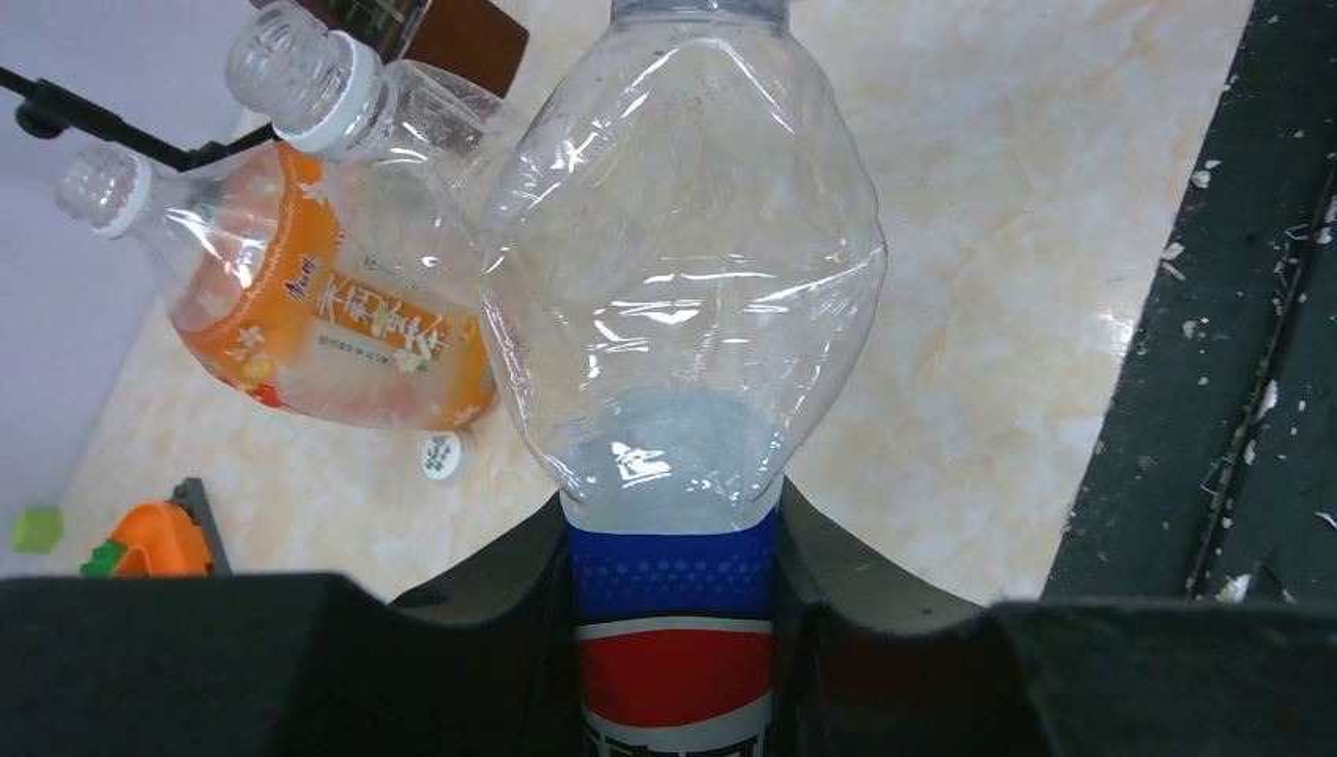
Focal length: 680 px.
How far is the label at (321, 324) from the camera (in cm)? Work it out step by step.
True span ~ 12.9 cm
Opposite edges: (218, 220), (425, 428)
Apparent span = sqrt((425 - 218)**2 + (428 - 220)**2) = 293 px
Depth = focal length * true span / apparent span = 680 * 12.9 / 293 = 29.9 cm
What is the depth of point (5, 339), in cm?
52.7
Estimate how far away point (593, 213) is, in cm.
9.0
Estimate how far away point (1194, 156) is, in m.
0.248
